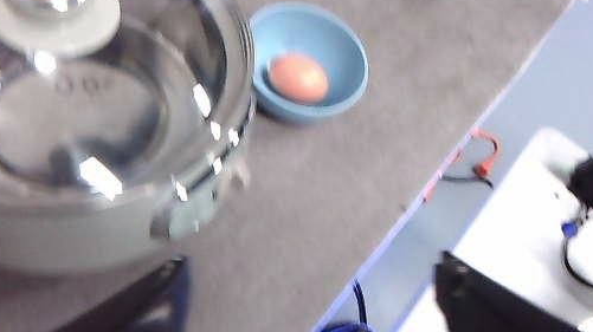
Which is farther from the gripper's fingertips, the steamer or the brownish-orange egg? Answer: brownish-orange egg
Which way in the frame, right or left, does the lid need to be nudged to align with the gripper? Answer: right
Is the blue plate seen at (347, 54) misaligned with the gripper by more than 20 mm, going by the line the gripper points along? Write 1 for yes and 0 for no. Answer: 1
What depth direction, closer to the camera or farther from it, takes the steamer to the blue plate seen at (347, 54)? Answer: farther
